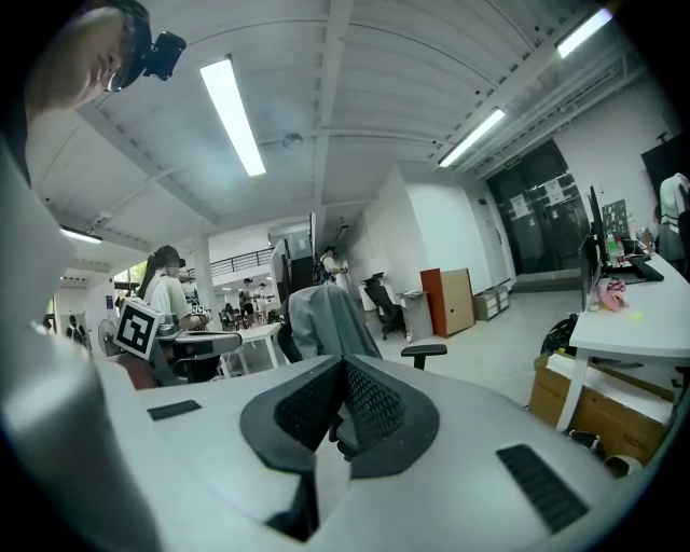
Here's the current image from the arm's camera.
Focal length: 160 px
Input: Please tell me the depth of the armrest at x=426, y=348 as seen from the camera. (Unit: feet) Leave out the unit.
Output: 2.5
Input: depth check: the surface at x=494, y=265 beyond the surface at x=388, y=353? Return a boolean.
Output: True
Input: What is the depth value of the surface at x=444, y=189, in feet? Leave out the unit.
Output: 8.2
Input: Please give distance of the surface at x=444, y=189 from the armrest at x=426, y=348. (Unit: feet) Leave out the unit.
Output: 9.7
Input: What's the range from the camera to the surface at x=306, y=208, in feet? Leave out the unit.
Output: 10.0
